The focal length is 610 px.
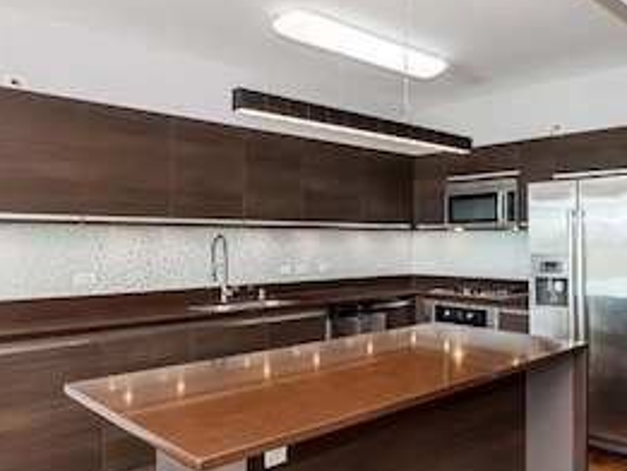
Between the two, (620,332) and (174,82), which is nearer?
(620,332)

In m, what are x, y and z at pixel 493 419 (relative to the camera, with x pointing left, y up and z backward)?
(-0.83, -0.83, -2.66)

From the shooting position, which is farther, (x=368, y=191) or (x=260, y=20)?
(x=368, y=191)

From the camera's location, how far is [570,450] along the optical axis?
2633 mm

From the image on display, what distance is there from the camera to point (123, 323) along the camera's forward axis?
3.67m

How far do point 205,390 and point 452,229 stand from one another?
3695mm

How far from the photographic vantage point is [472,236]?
5.45 m

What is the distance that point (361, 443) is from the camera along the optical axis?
7.13 feet

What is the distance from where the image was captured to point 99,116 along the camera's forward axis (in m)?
3.97

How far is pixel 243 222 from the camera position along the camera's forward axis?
4552 mm

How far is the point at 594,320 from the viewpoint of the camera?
3.69m

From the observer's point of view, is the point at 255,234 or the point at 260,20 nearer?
the point at 260,20

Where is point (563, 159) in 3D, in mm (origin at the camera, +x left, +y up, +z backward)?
(-1798, 543, -4086)

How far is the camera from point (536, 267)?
404cm

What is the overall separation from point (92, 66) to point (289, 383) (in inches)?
115

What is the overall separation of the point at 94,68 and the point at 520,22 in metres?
2.74

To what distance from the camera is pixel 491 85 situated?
16.4 ft

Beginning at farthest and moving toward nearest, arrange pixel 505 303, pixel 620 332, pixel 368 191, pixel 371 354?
1. pixel 368 191
2. pixel 505 303
3. pixel 620 332
4. pixel 371 354

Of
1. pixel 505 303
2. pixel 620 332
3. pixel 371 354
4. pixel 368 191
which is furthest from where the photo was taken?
pixel 368 191

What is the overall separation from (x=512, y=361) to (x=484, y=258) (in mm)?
3061

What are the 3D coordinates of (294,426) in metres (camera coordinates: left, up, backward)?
(0.03, -0.53, -1.77)

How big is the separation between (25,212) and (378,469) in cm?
250

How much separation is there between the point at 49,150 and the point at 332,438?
100 inches
